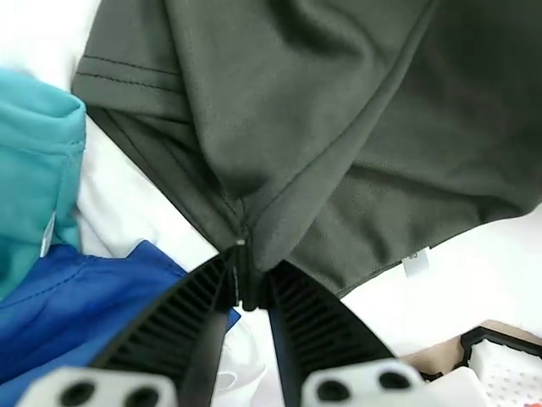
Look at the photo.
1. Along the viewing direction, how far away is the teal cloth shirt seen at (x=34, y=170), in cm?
The camera is 15.9 centimeters from the teal cloth shirt seen at (x=34, y=170).
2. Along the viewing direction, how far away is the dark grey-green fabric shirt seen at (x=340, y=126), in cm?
The camera is 15.9 centimeters from the dark grey-green fabric shirt seen at (x=340, y=126).
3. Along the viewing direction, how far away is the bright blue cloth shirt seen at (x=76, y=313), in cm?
The camera is 16.8 centimeters from the bright blue cloth shirt seen at (x=76, y=313).
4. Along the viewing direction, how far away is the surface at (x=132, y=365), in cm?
The camera is 8.0 centimeters from the surface at (x=132, y=365).
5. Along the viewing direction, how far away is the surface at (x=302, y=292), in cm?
The camera is 10.6 centimeters from the surface at (x=302, y=292).
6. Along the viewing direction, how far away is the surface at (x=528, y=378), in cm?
The camera is 24.7 centimeters from the surface at (x=528, y=378).
